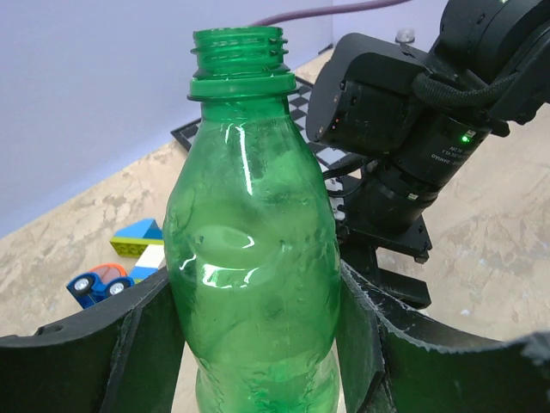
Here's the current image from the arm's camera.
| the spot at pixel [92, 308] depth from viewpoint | 8.8 centimeters |
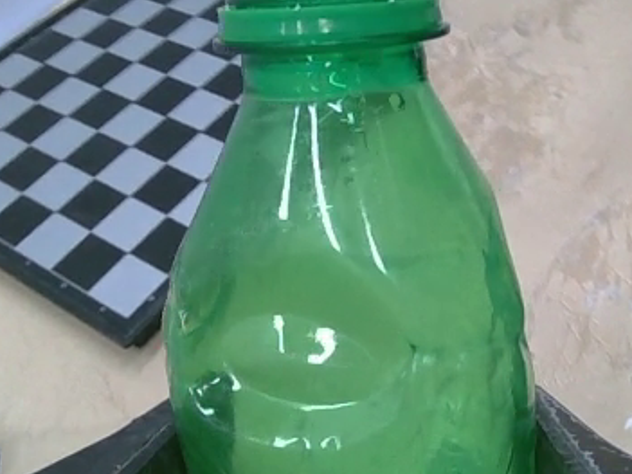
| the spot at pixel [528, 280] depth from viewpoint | 41.7 centimeters |
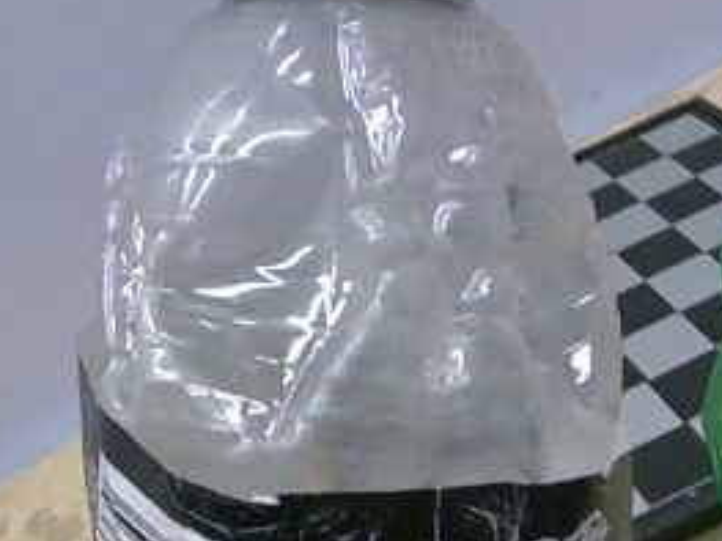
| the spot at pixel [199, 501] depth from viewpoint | 8.9 centimeters |
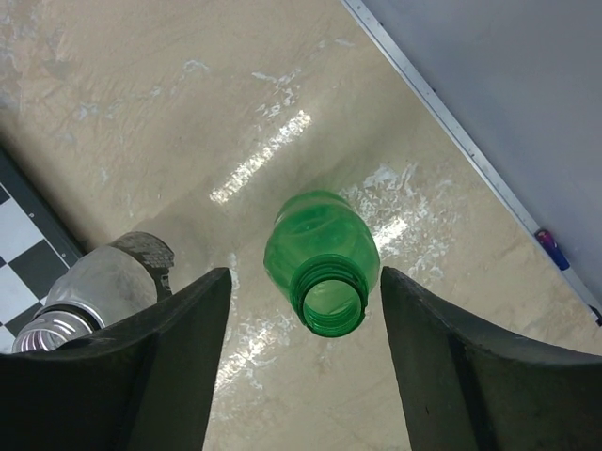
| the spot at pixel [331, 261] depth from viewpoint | 14.5 centimeters |
